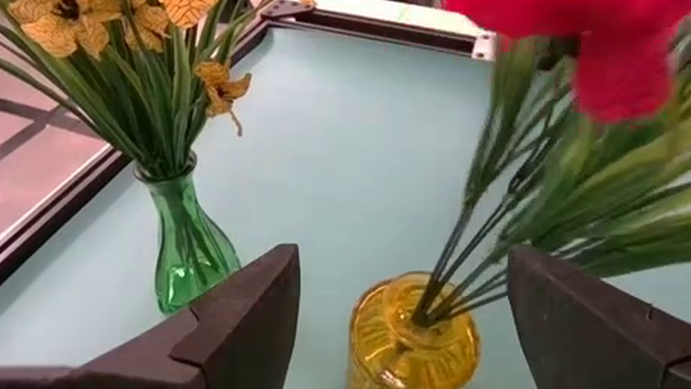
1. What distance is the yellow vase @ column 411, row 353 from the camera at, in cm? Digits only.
24
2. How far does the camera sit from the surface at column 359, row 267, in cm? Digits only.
40
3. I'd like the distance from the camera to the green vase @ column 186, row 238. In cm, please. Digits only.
33
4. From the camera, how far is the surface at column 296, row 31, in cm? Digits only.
69
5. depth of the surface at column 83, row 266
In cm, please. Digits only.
40
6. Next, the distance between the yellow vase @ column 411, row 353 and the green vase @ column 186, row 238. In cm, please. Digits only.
17
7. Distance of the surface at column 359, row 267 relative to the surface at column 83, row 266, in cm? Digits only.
22
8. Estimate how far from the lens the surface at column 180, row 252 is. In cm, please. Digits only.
33
